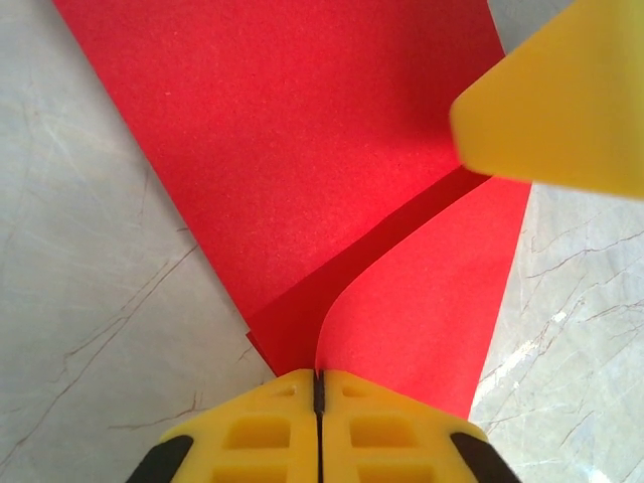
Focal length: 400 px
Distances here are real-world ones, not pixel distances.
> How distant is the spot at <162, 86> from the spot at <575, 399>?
about 15.7cm
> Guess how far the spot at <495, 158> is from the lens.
about 7.5cm
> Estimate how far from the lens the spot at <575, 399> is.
about 13.5cm
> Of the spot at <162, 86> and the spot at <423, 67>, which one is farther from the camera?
the spot at <423, 67>
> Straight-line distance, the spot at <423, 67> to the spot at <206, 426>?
about 9.4cm
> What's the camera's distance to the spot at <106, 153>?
about 7.5cm
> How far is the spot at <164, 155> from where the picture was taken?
about 7.8cm
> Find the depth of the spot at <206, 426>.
about 6.5cm
